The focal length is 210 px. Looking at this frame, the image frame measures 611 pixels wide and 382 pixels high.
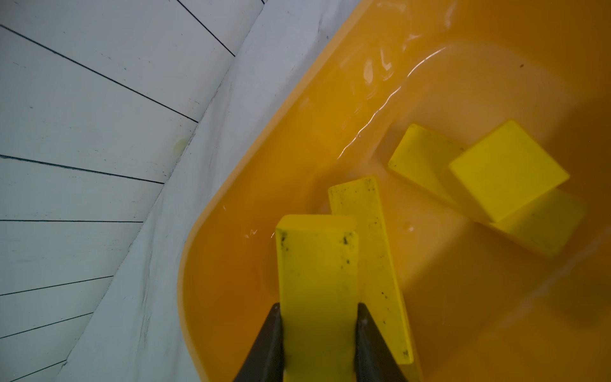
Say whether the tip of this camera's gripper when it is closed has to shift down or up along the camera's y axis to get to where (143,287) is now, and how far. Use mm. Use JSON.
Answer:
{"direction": "down", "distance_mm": 41}

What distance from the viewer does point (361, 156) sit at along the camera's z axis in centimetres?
14.9

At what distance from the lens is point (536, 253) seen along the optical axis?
0.352 feet

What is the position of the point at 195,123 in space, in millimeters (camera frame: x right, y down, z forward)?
(-130, -68, 230)

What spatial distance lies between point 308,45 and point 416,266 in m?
0.18

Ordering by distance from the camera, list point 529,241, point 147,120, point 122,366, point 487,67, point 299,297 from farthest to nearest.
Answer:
1. point 122,366
2. point 147,120
3. point 487,67
4. point 529,241
5. point 299,297

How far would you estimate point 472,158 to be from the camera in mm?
92

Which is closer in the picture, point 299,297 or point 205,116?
point 299,297

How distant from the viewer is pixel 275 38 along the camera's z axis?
0.19 metres

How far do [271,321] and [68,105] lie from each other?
0.691 feet

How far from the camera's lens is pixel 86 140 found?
0.573 feet

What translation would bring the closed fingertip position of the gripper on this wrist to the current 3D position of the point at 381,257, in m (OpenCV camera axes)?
(0.034, -0.019, 0.015)

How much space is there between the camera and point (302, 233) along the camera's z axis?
7.2 cm

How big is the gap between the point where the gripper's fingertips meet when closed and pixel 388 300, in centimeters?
3.8

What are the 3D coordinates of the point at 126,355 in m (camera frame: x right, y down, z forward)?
(-0.195, 0.157, 0.220)

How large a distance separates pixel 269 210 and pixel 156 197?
18.1 centimetres

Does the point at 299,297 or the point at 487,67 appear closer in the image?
the point at 299,297

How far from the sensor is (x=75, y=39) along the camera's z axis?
0.14m

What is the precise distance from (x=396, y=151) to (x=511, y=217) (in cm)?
6.3

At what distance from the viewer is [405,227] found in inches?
5.32

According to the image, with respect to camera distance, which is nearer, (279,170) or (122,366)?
(279,170)

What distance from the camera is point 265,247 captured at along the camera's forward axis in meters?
0.16

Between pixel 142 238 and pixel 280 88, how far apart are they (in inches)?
8.15

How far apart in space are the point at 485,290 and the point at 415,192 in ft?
0.20

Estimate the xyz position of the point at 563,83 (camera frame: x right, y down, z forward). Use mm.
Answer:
(134, -55, 115)

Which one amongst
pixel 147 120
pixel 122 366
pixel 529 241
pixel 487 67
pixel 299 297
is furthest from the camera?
pixel 122 366

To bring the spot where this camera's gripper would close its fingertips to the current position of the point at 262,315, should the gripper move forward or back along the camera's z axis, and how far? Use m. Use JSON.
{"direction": "forward", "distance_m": 0.049}
